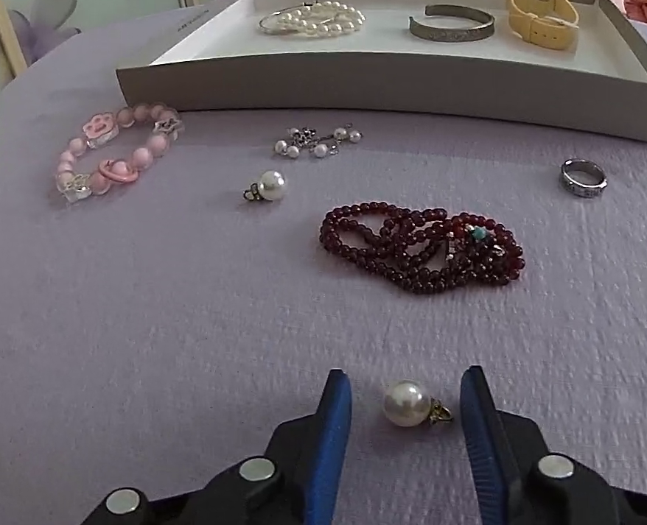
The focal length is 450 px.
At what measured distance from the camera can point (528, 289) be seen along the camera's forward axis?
0.467ft

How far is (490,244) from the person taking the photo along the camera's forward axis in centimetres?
15.0

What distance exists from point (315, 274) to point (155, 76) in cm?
17.6

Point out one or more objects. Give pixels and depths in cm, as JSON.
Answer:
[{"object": "dark red beads", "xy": [423, 247], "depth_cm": 16.0}, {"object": "pearl earring", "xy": [408, 403], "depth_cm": 11.5}]

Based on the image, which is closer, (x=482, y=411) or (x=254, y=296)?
(x=482, y=411)

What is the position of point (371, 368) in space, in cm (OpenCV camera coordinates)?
(1.4, 3.2, 13.4)

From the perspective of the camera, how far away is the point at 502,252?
0.148 meters

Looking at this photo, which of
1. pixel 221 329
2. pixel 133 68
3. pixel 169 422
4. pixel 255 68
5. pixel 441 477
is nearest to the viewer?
pixel 441 477

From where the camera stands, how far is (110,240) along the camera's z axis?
195 millimetres

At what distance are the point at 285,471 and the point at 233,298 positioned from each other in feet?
0.292

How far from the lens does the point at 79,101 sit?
12.84 inches

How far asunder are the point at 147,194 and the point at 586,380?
204 mm

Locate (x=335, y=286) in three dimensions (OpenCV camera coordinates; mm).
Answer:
(4, 8, 157)

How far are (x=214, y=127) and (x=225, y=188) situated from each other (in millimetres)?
61

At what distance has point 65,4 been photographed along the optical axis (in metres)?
0.944

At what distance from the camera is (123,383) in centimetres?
14.4

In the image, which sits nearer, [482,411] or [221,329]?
[482,411]

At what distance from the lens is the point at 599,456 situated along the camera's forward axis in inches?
3.96
